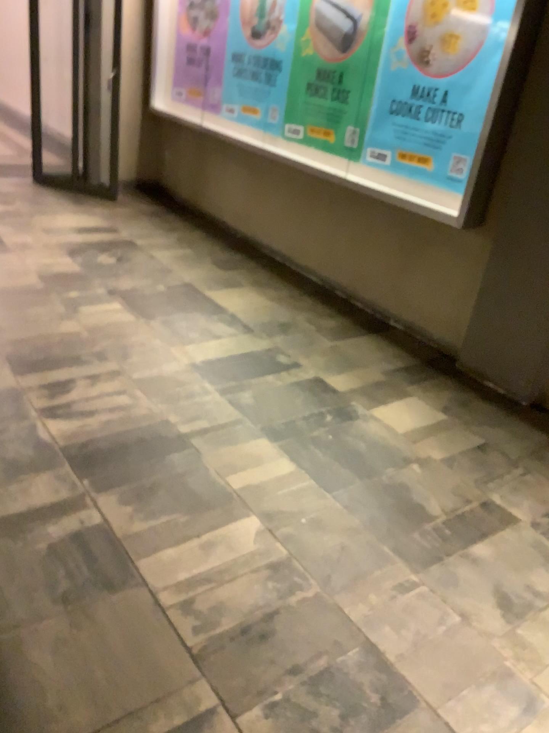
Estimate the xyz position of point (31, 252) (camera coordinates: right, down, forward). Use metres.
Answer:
(-1.50, -0.66, 3.80)

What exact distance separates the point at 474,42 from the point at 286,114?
160 cm

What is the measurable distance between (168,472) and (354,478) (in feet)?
2.33

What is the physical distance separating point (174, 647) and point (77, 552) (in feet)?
1.48

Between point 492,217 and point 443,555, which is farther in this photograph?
point 492,217

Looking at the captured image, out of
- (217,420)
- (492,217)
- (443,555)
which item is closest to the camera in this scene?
(443,555)

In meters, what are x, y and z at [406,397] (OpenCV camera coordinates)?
(0.65, 0.19, 3.01)

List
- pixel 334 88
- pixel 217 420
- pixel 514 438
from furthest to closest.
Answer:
pixel 334 88
pixel 514 438
pixel 217 420

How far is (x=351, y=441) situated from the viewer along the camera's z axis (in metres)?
2.60

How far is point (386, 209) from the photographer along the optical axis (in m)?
3.78

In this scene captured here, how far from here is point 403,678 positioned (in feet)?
5.38

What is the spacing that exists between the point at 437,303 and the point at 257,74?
2325 mm

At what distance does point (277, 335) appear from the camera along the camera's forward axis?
3.37 m

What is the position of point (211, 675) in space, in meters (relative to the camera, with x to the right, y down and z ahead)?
(-0.16, 0.81, 1.57)

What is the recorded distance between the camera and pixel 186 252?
4.25 metres

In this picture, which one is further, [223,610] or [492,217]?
[492,217]

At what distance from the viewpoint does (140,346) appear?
3.03 m

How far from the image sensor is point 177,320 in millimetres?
3348

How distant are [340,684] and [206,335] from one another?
1.98 metres

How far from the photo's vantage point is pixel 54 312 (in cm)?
323

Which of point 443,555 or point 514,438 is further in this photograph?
point 514,438

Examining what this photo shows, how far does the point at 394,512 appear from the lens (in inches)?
88.0

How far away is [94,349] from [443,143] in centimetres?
213
